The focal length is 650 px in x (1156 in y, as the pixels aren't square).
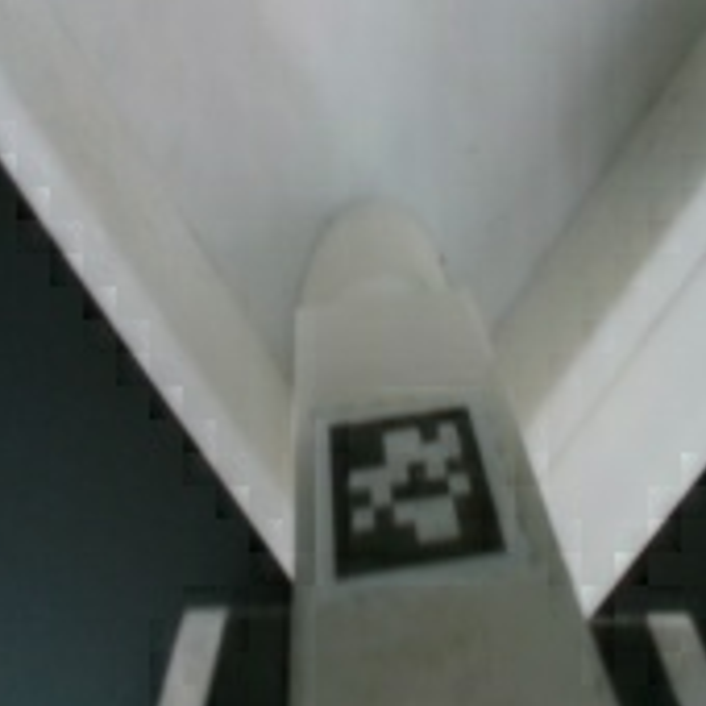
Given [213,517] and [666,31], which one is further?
[213,517]

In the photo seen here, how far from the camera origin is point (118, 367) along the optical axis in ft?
0.485

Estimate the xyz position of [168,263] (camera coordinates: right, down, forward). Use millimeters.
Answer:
(-35, -10, 126)

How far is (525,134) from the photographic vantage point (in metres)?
0.136

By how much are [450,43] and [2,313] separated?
100mm

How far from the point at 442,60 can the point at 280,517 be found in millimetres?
61

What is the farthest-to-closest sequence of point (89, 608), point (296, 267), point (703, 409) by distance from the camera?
point (89, 608) → point (296, 267) → point (703, 409)

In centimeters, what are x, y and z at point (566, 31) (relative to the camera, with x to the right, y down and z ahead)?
(4.4, -3.7, 13.1)

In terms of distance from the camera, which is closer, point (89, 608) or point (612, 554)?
point (612, 554)

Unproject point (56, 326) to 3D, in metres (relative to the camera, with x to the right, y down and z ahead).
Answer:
(-0.064, -0.003, 0.145)

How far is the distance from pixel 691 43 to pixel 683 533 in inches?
2.69

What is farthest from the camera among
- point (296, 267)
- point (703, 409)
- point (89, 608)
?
point (89, 608)

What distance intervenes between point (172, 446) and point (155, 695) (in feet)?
0.132

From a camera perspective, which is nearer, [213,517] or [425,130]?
[425,130]

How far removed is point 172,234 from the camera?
13.3cm

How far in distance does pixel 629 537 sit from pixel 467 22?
66 mm

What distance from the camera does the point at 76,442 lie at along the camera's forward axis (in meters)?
0.152

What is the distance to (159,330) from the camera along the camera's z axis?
0.116 metres

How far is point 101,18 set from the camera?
130 mm

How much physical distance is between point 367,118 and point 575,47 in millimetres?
44

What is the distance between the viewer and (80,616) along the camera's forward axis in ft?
0.535

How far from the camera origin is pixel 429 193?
139 millimetres

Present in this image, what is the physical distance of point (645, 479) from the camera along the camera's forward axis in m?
0.124
